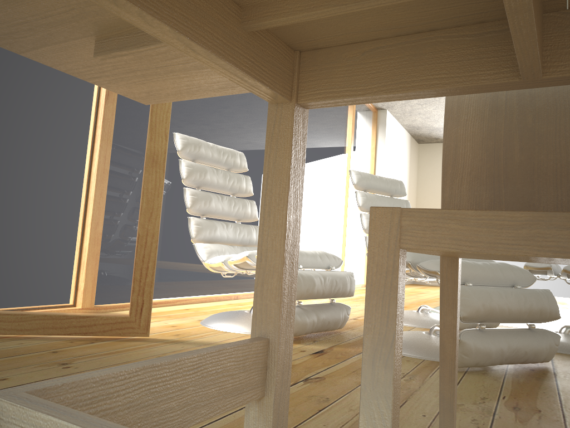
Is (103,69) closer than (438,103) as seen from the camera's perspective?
Yes

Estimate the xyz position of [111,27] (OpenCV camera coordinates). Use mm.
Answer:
(-284, -282, 809)

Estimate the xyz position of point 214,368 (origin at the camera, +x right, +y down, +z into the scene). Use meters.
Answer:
(-0.10, 0.23, 0.68)

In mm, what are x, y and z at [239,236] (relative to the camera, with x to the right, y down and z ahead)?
(-249, 200, 2678)

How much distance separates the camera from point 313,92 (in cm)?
83

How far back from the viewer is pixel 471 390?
1494 millimetres

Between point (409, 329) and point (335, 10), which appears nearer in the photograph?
point (335, 10)

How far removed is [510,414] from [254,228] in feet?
5.77

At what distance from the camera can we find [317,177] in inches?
200

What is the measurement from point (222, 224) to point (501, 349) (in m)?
1.44

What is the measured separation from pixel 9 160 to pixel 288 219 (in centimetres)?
143

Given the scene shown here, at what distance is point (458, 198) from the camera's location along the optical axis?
948 millimetres

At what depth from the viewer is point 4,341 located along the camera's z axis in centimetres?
171

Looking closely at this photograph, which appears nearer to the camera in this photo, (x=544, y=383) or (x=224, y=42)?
(x=224, y=42)

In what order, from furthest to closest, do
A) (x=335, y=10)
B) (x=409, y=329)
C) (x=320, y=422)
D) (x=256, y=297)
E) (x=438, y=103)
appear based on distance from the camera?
(x=438, y=103)
(x=409, y=329)
(x=320, y=422)
(x=256, y=297)
(x=335, y=10)

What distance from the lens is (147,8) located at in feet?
1.82

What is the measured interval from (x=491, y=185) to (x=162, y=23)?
2.15 ft

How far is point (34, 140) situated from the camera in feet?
6.05

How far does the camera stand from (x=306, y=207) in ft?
16.0

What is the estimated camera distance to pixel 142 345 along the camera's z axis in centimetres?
181

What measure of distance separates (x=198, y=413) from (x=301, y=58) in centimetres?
58

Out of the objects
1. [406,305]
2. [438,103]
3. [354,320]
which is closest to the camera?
[354,320]

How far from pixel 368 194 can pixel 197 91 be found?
234 centimetres
